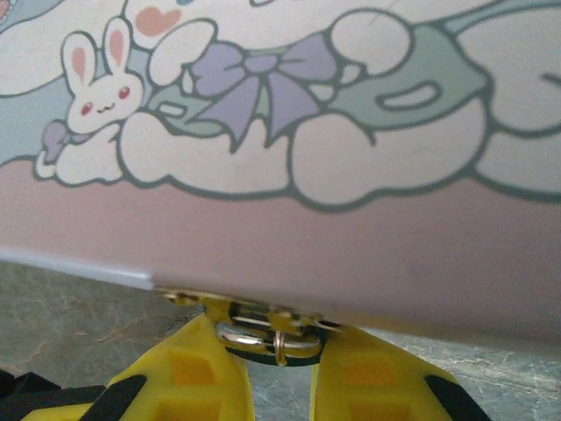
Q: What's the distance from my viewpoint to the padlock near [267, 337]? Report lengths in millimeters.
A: 68
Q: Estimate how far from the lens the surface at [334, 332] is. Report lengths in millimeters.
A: 75
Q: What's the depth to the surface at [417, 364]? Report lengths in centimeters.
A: 6.8
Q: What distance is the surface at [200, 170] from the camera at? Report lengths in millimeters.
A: 61
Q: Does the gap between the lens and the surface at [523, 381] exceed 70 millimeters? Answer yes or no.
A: yes
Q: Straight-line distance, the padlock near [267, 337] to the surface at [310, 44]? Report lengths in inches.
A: 2.2
